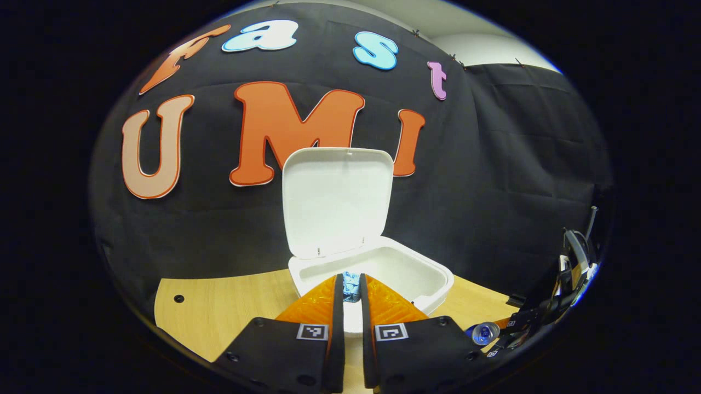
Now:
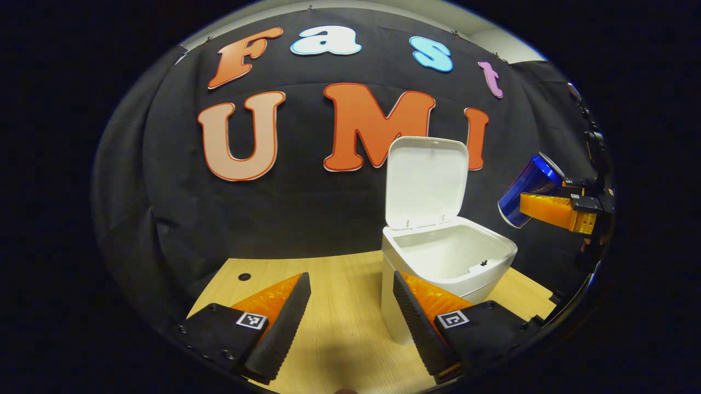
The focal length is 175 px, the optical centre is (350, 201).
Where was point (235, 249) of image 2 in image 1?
[164, 270]
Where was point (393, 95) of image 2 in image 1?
[315, 95]
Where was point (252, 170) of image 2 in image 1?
[159, 187]
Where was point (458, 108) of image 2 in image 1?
[391, 109]
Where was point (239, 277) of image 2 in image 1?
[174, 298]
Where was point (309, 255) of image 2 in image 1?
[233, 275]
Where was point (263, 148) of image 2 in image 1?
[168, 161]
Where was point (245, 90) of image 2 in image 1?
[163, 94]
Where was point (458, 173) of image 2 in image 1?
[379, 188]
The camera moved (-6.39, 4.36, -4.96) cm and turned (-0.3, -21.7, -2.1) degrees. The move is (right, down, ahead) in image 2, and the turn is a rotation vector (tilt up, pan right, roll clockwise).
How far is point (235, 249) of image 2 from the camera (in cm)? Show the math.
In image 1: (164, 270)
Lens distortion: too large to triangulate
Depth ≈ 56.7 cm
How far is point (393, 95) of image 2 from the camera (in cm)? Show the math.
In image 1: (315, 95)
Lens distortion: too large to triangulate
Depth ≈ 42.0 cm
